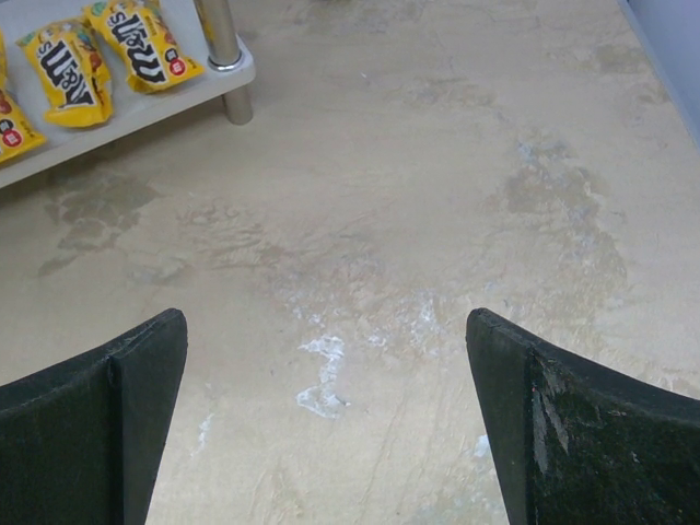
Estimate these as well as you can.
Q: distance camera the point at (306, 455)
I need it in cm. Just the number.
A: 31.4
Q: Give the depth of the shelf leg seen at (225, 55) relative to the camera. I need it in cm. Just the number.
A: 37.6
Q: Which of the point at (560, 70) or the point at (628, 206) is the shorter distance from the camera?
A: point at (628, 206)
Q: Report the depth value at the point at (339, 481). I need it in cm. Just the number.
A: 30.7
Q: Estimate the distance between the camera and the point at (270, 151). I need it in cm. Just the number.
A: 43.0
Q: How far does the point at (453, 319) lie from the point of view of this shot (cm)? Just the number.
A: 35.9
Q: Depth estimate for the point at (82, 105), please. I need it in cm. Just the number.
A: 34.1
